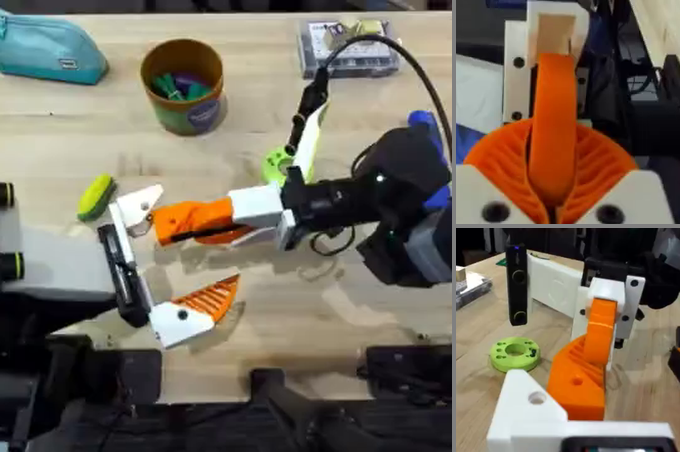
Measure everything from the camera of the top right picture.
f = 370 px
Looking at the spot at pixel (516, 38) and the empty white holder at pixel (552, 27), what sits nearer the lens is the empty white holder at pixel (552, 27).
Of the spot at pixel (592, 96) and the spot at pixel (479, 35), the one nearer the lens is the spot at pixel (592, 96).
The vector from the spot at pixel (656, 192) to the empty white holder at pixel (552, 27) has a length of 11.3 cm.
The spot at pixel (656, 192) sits 12.5 cm from the camera.
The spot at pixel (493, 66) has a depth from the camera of 29.2 cm.
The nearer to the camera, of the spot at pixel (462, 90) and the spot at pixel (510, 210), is the spot at pixel (510, 210).
